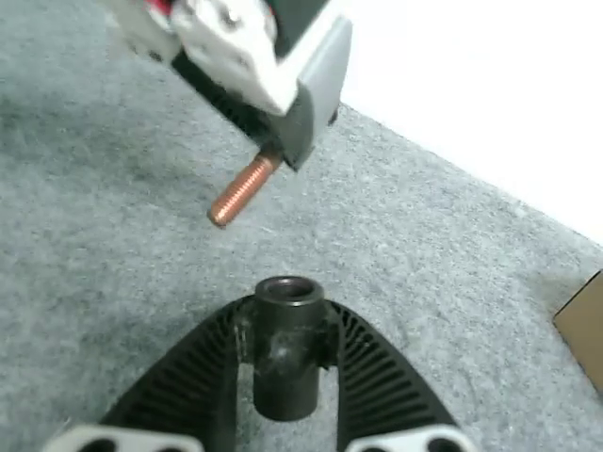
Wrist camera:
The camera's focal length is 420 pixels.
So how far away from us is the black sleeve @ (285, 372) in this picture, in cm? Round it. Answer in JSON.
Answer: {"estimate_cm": 10}
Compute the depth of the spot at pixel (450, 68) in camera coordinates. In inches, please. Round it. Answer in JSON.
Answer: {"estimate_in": 15}
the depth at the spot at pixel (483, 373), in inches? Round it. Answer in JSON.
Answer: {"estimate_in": 9}
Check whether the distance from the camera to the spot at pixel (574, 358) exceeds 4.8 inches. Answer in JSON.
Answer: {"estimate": true}
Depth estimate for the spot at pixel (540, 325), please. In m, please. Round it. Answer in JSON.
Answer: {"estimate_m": 0.27}
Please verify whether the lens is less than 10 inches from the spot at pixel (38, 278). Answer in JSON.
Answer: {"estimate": true}
